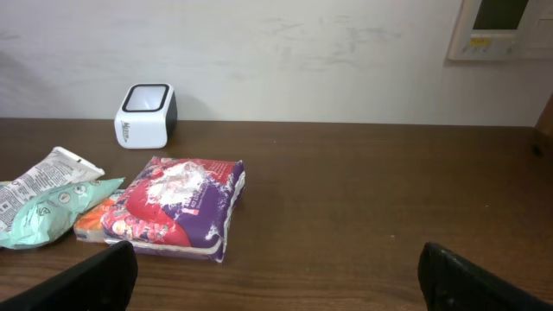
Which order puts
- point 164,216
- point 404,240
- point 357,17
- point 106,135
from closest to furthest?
point 164,216 < point 404,240 < point 357,17 < point 106,135

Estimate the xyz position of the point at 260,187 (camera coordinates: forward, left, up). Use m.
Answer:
(0.414, 0.020, -0.048)

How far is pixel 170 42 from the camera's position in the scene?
54.8cm

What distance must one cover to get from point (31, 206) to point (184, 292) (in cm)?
18.8

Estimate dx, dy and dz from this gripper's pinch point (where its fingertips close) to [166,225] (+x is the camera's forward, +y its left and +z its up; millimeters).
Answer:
(175, 104, -34)

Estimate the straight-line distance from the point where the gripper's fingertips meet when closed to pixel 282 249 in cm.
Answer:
23.0

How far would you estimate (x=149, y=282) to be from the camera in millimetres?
274

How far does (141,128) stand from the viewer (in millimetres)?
491

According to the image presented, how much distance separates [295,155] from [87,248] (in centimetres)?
32.6

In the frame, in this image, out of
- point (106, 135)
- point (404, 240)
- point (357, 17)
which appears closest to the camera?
point (404, 240)

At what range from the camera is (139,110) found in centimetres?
50.3

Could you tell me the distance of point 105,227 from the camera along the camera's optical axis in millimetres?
274

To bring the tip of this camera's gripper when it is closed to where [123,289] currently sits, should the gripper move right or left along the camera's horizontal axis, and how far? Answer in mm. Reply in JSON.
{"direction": "left", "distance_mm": 48}

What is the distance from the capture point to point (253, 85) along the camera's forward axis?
0.585 metres

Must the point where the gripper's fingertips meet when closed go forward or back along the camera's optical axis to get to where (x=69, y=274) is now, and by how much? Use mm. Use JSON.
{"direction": "back", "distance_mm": 25}

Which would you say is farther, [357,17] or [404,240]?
[357,17]

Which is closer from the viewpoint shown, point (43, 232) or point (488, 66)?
point (43, 232)

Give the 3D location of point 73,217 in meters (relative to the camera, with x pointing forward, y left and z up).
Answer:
(0.311, 0.225, -0.070)

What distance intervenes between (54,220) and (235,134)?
334 mm

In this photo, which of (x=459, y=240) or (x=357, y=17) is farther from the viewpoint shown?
(x=357, y=17)

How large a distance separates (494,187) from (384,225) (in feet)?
0.695

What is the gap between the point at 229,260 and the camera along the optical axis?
298mm

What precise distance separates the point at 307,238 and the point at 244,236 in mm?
73

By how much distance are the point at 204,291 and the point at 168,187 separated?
0.370 feet

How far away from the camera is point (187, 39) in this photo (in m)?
0.544

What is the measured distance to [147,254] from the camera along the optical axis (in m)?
0.304

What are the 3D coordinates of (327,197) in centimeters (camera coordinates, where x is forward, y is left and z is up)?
(39.5, -7.6, -6.0)
